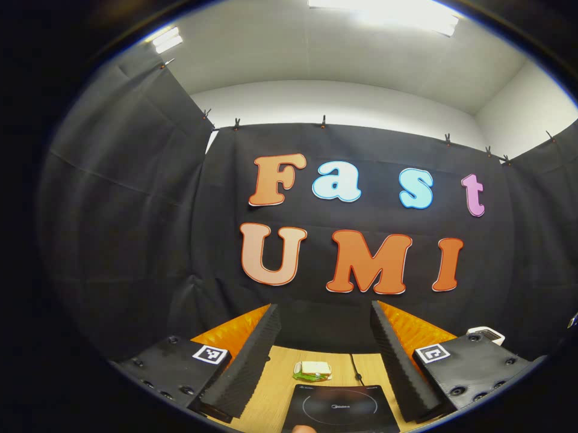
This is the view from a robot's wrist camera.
| estimated depth of point (457, 246) | 62 centimetres |
| distance from point (281, 251) to point (236, 296) | 34 centimetres |
| point (441, 164) depth value | 72 centimetres |
| camera depth of point (236, 296) | 82 centimetres |
